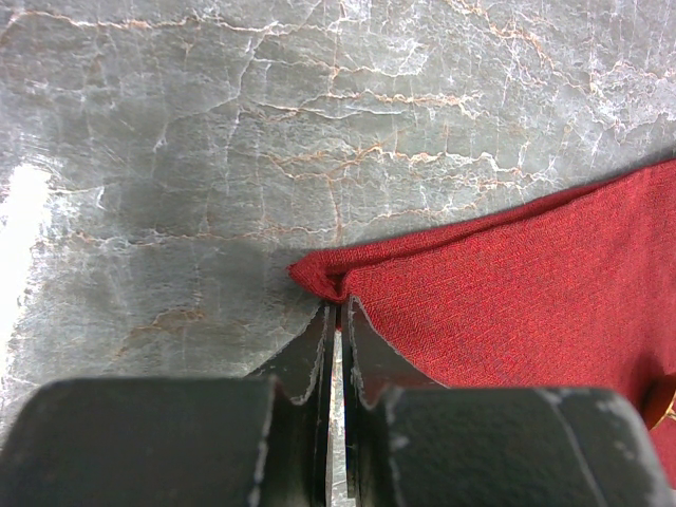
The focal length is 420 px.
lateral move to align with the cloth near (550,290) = Right by 11 centimeters.
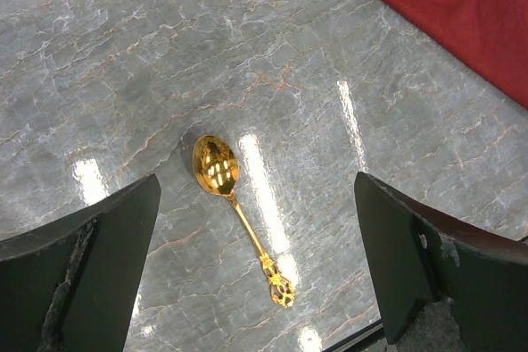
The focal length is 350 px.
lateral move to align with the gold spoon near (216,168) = Left by 4 centimeters.
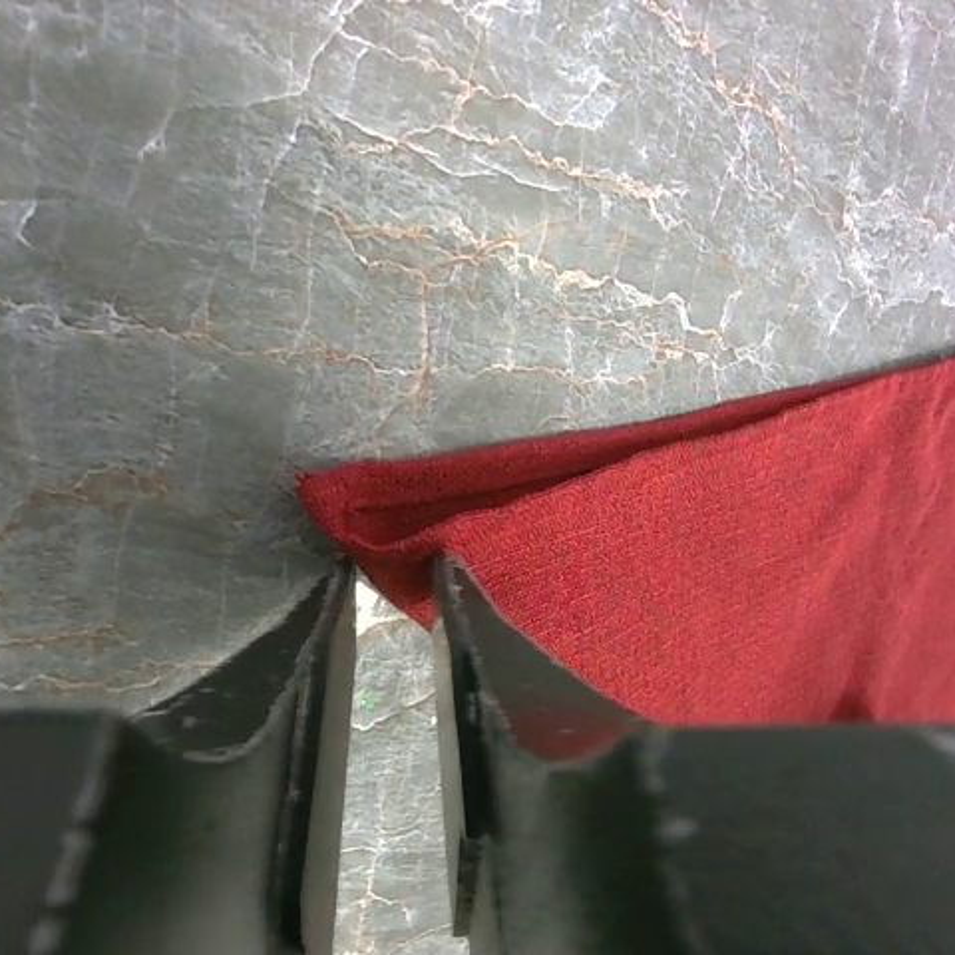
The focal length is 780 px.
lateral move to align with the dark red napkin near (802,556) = Right by 13 centimeters.
